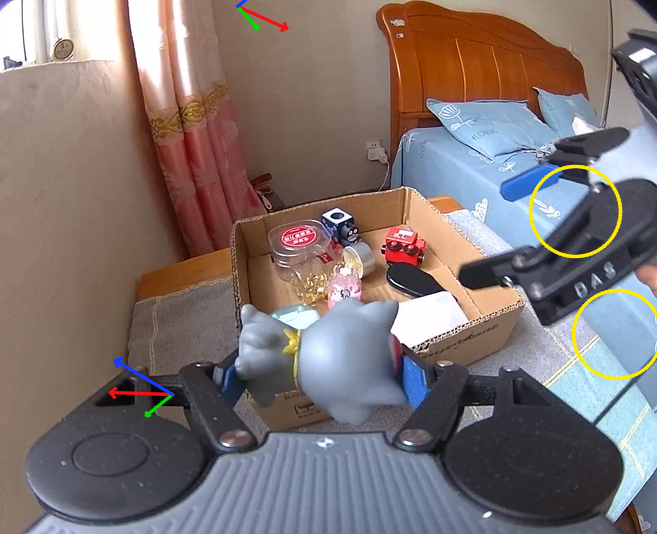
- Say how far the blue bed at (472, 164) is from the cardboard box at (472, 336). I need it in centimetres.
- about 88.8 cm
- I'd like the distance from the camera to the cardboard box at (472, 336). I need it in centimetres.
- about 23.2 cm
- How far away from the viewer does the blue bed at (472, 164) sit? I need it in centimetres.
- about 90.9 cm
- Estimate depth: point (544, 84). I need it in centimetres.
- about 120.0 cm
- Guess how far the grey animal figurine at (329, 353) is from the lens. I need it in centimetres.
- about 11.5 cm
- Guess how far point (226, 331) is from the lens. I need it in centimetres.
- about 32.8 cm
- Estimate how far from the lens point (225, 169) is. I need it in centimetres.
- about 70.8 cm
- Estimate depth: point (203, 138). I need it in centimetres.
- about 56.8 cm
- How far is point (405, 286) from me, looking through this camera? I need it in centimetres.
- about 32.5 cm
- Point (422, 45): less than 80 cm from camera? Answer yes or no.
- no
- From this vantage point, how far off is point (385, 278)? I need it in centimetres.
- about 36.3 cm
